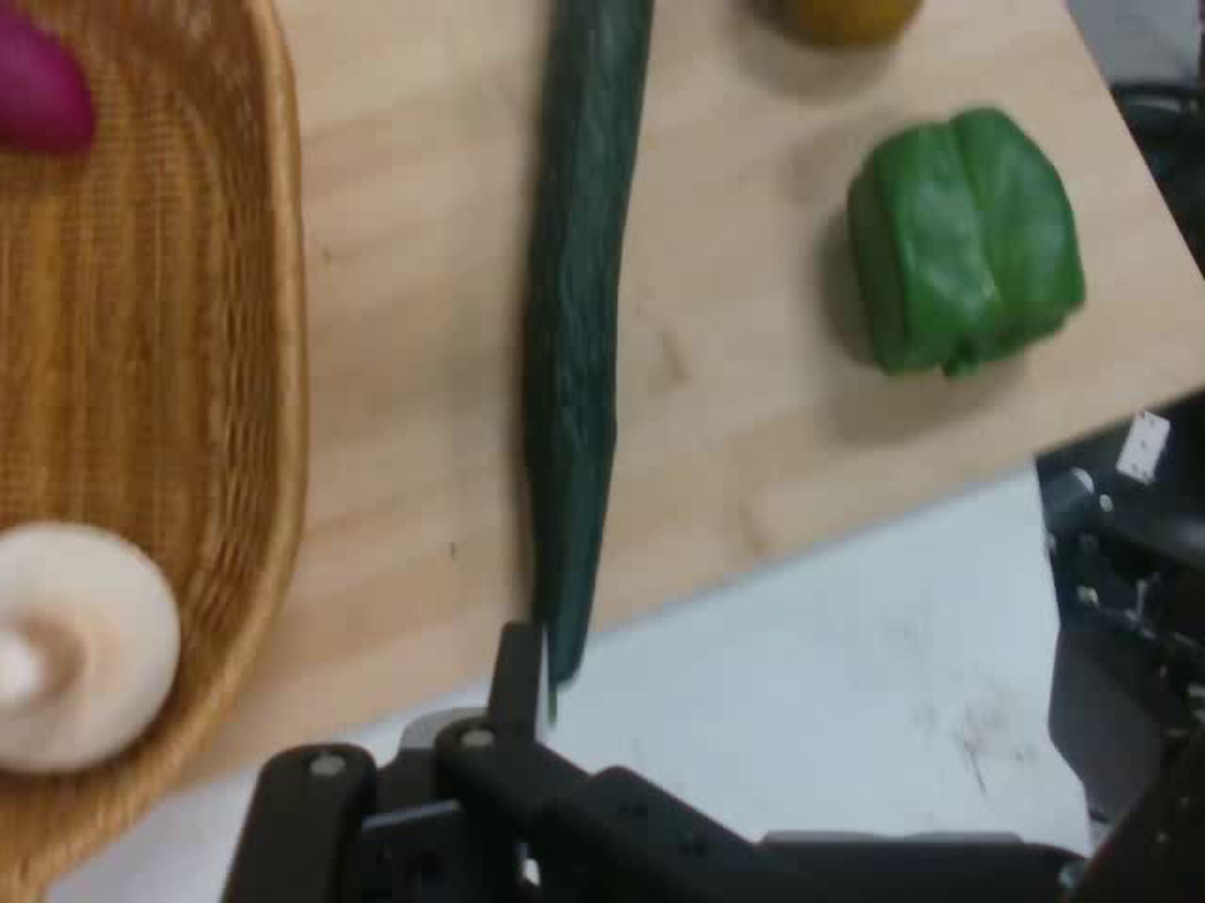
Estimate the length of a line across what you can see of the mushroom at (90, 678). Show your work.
Actual size ~ 7.6 cm
Endpoints: (90, 527), (90, 768)
Apparent size = 768 - 527 = 241 px
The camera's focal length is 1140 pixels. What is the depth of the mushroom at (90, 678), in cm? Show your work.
Distance from the camera = focal length * actual size / apparent size = 1140 * 7.6 / 241 = 36.0 cm
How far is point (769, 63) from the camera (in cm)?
44.2
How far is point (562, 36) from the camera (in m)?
0.414
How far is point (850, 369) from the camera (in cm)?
42.1
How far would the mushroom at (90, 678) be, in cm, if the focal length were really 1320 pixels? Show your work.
Distance from the camera = focal length * actual size / apparent size = 1320 * 7.6 / 241 = 41.6 cm
